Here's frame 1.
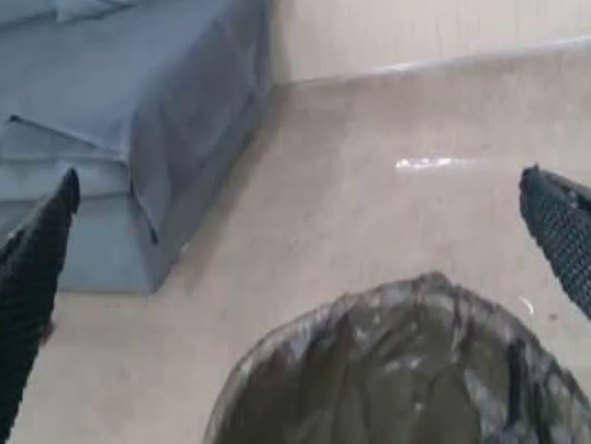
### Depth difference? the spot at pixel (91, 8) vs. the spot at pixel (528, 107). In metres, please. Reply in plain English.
Relative to the camera, the spot at pixel (91, 8) is deeper than the spot at pixel (528, 107) by 0.21 m.

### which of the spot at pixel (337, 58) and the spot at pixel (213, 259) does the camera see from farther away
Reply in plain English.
Between the spot at pixel (337, 58) and the spot at pixel (213, 259), the one lying at greater depth is the spot at pixel (337, 58).

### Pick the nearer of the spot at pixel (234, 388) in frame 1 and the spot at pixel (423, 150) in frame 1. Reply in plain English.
Of the spot at pixel (234, 388) in frame 1 and the spot at pixel (423, 150) in frame 1, the camera is closer to the spot at pixel (234, 388) in frame 1.

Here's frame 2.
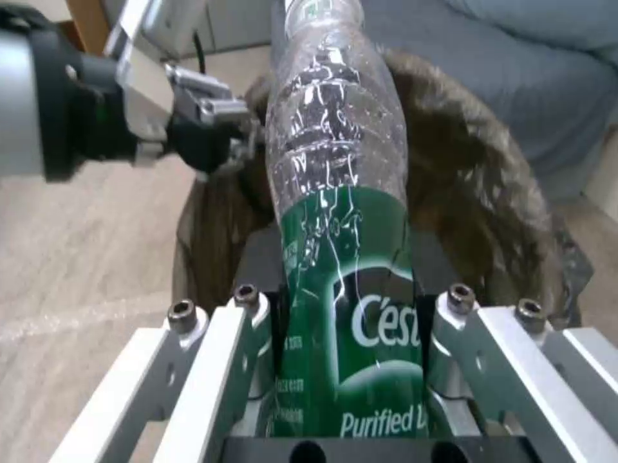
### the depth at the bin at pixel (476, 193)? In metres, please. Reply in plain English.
The bin at pixel (476, 193) is at a depth of 0.24 m.

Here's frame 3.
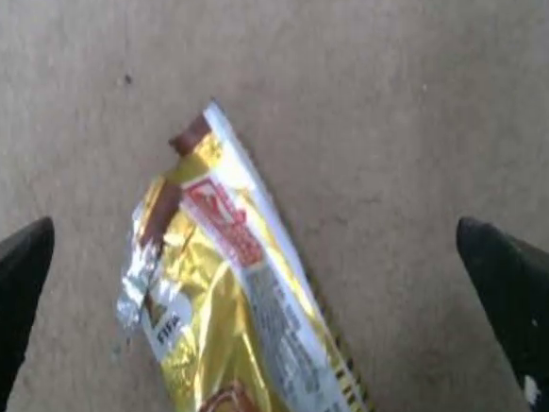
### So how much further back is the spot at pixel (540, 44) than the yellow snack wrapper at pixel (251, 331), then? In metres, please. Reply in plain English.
Behind the yellow snack wrapper at pixel (251, 331), at a greater camera distance, sits the spot at pixel (540, 44), by 0.06 m.

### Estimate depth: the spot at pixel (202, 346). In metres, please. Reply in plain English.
The camera sees the spot at pixel (202, 346) at a depth of 0.15 m.

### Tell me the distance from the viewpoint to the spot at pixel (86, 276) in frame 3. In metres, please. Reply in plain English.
The camera depth at the spot at pixel (86, 276) in frame 3 is 0.17 m.

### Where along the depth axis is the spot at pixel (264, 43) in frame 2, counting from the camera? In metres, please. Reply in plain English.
Seen from the camera, the spot at pixel (264, 43) in frame 2 lies at a depth of 1.97 m.

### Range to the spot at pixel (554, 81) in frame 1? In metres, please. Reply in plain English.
The z-distance from the camera to the spot at pixel (554, 81) in frame 1 is 1.32 m.

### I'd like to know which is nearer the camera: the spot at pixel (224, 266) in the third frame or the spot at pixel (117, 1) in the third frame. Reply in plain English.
Comparing how far the spot at pixel (224, 266) in the third frame and the spot at pixel (117, 1) in the third frame are from the camera, the nearer is the spot at pixel (224, 266) in the third frame.

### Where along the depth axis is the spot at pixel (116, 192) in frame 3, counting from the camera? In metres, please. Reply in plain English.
The z-distance from the camera to the spot at pixel (116, 192) in frame 3 is 0.18 m.

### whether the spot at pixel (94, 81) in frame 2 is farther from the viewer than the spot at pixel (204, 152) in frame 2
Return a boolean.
false

